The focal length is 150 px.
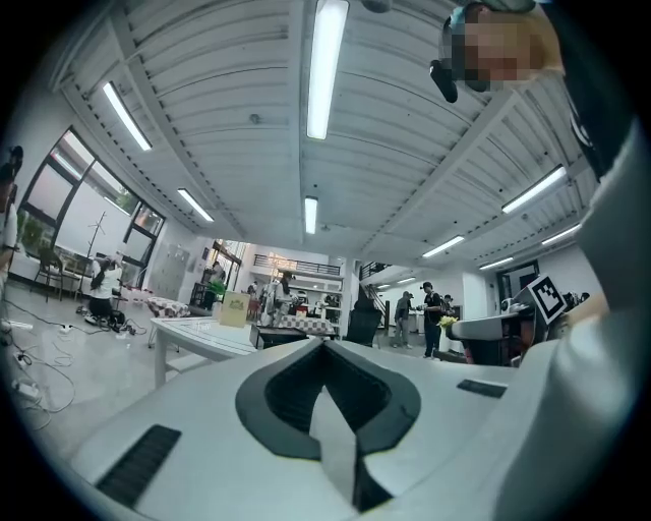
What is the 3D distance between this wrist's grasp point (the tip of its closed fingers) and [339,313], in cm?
448.6

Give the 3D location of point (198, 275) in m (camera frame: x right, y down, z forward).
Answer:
(-4.404, 0.559, 4.388)

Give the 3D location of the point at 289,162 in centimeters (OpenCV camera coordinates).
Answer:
(-56.9, -148.0, 208.5)

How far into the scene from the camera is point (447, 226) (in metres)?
3.024

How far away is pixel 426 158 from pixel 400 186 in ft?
2.148

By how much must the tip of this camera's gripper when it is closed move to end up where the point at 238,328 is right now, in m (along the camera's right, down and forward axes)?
(-0.576, 0.393, 0.753)

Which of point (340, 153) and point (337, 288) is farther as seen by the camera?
point (337, 288)

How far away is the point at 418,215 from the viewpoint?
286.8 centimetres

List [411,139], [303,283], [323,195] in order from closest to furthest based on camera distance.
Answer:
[411,139] → [323,195] → [303,283]

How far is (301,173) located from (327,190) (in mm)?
559

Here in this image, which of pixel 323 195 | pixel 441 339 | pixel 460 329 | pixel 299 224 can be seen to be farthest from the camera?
pixel 299 224

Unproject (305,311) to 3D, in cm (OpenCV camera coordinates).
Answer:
(-39.0, 98.3, 275.1)

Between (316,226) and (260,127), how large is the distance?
254.6 centimetres

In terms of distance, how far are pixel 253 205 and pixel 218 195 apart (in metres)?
0.864

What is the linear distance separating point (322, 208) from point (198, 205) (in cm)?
268.0

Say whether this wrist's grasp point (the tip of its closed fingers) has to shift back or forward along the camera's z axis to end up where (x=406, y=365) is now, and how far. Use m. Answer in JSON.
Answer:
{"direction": "back", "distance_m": 0.053}

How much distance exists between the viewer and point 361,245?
4658 millimetres

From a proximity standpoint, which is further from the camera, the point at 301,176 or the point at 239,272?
the point at 239,272

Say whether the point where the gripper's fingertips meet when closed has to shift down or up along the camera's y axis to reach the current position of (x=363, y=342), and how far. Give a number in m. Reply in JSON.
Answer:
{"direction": "down", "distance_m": 1.033}

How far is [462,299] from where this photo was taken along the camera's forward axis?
403.8 cm

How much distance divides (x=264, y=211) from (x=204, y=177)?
1496 mm

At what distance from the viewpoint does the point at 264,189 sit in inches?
106.85

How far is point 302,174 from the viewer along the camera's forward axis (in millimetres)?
2307

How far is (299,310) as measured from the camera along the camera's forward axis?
2.744m

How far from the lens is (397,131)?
1433 mm

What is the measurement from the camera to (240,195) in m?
2.913
